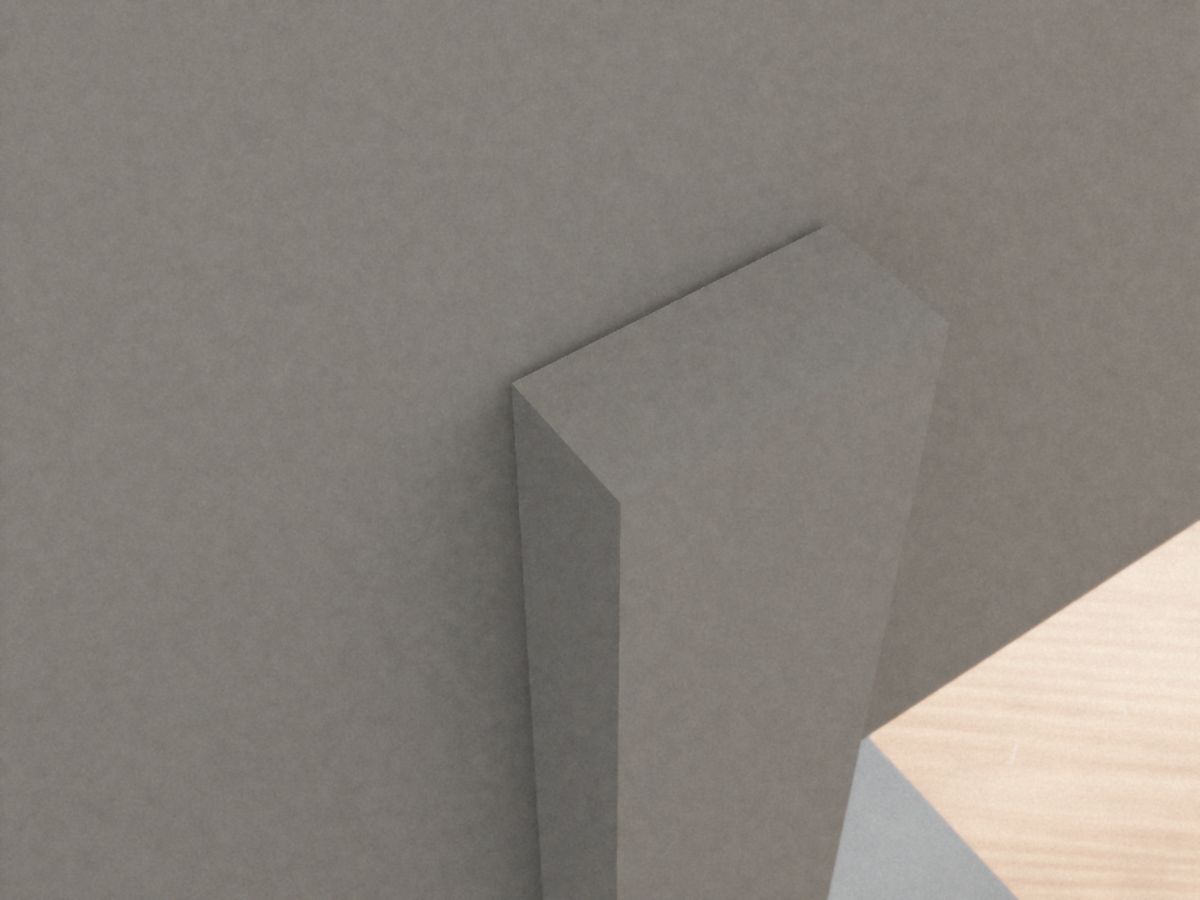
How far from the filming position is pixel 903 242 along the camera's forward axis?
10.55 inches

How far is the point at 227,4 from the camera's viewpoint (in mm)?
167

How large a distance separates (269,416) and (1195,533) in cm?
43.0

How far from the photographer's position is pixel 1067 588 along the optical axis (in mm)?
411

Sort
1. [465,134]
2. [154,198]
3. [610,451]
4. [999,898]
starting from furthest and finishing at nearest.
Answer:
[999,898], [610,451], [465,134], [154,198]

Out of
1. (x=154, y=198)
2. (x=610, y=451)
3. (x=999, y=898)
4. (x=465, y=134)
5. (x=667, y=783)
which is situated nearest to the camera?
(x=154, y=198)

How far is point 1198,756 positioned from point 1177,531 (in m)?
0.113

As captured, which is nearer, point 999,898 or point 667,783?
point 667,783

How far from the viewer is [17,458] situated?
189 mm

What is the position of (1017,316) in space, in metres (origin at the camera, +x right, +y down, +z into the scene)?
(0.074, -0.024, 0.306)

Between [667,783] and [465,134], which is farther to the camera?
[667,783]

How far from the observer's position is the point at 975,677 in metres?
0.531

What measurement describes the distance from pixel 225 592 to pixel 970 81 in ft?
0.418

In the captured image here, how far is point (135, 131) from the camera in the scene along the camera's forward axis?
0.170 m

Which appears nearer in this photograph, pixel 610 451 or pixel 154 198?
pixel 154 198

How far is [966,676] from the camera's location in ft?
1.743

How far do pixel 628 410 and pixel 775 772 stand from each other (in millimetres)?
102

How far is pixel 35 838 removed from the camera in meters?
0.235

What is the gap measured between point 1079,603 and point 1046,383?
236mm

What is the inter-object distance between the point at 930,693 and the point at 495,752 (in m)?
0.142

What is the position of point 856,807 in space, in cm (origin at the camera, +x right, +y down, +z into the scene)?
(7.3, 10.1, 49.1)

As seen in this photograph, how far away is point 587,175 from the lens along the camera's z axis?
0.703 ft

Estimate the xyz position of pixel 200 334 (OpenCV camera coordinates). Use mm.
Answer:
(-44, -13, 193)
